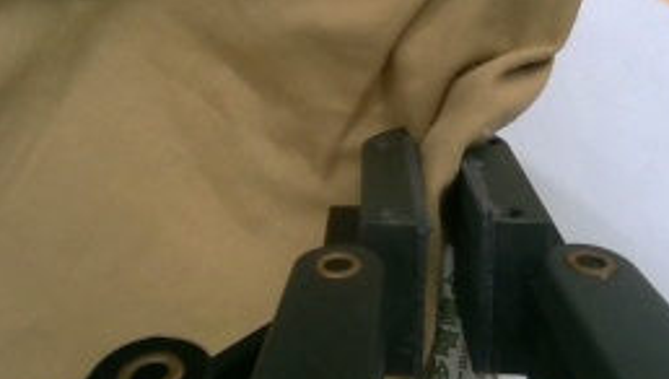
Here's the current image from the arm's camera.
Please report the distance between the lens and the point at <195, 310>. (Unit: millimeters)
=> Close to 132 millimeters.
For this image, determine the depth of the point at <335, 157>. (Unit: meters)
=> It's 0.120 meters away.
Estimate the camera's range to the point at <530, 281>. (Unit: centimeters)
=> 7.5 centimeters, roughly.
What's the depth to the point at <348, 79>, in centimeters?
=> I'd say 10.7 centimeters.
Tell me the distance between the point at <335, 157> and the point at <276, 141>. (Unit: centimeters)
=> Close to 1.4 centimeters.
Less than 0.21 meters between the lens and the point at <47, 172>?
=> Yes.
